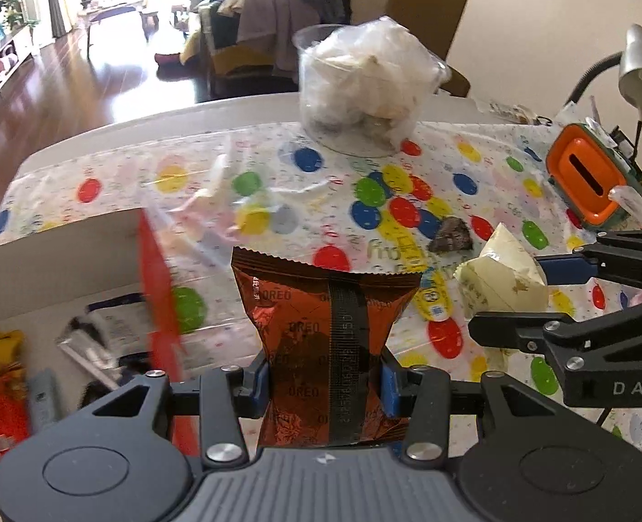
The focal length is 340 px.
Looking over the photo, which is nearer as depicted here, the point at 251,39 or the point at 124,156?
the point at 124,156

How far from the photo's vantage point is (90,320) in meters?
0.277

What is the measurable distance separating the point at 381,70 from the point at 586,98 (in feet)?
2.081

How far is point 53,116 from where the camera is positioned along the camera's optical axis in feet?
5.616

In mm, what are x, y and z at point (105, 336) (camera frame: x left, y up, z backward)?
(199, -68, -265)

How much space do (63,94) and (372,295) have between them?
3.015m

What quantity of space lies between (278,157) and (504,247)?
36.4cm

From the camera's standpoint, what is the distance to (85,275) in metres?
0.287

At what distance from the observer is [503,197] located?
0.502 meters

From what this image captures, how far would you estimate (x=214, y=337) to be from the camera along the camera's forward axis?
12.35 inches

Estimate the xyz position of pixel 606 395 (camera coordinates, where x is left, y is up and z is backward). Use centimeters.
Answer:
(-10.0, -4.6, -8.1)

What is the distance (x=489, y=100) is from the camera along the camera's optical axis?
720 millimetres

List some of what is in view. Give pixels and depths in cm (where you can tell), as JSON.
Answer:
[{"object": "small dark chocolate pack", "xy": [454, 236], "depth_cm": 39.7}, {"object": "balloon tablecloth", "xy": [238, 186], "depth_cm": 42.8}, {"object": "orange-lidded container", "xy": [586, 181], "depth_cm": 47.4}, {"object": "clear tub", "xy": [365, 85]}, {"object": "red-brown Oreo packet", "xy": [324, 331], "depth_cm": 12.9}, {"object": "red-sided open box", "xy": [33, 286], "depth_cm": 26.3}]

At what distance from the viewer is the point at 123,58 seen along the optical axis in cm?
223.1

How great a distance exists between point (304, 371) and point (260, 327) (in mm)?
24

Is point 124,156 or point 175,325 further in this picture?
point 124,156

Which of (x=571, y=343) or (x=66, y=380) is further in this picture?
(x=66, y=380)

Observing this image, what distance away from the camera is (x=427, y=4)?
176.1cm
